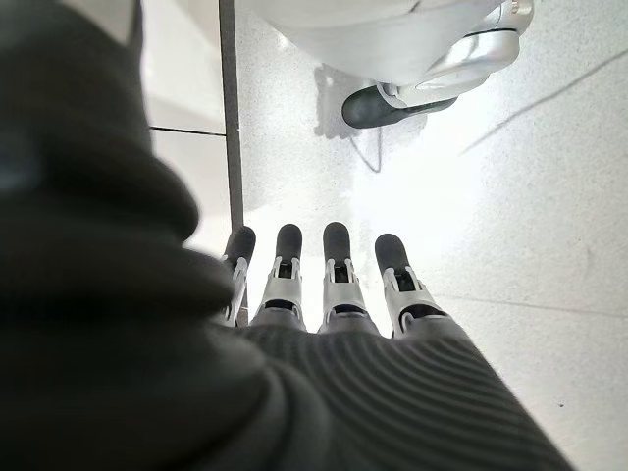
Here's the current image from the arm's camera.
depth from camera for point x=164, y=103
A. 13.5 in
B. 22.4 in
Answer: A. 13.5 in
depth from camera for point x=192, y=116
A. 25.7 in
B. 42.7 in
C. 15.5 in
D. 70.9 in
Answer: C. 15.5 in
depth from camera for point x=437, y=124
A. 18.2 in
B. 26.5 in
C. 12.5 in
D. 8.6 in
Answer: A. 18.2 in
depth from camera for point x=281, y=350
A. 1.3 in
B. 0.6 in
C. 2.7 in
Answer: C. 2.7 in
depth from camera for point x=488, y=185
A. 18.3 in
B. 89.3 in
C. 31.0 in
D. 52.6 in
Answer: A. 18.3 in
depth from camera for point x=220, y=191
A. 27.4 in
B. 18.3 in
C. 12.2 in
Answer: B. 18.3 in
